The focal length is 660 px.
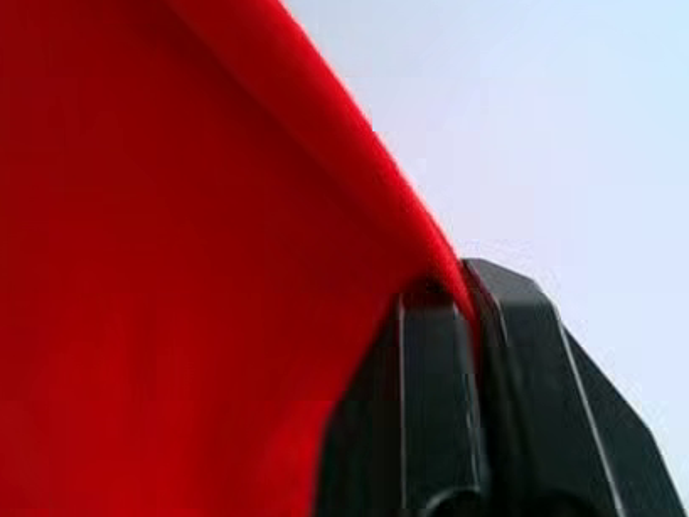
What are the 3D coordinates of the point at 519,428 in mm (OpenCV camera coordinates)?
(17, 16, 62)

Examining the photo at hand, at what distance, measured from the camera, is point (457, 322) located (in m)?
0.074

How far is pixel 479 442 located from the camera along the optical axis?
0.064 metres

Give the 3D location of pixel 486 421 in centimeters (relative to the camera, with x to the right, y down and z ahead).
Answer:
(1.5, 1.7, 6.7)

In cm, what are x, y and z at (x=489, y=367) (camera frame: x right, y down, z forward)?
(1.5, 1.2, 6.9)

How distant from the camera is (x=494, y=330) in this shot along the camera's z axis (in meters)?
0.072

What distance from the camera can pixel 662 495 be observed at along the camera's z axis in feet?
0.197

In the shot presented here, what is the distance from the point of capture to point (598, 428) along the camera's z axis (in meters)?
0.063

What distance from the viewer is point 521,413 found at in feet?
0.208

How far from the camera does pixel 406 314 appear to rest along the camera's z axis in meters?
0.074

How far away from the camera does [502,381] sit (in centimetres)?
6.6

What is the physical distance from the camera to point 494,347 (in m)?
0.070
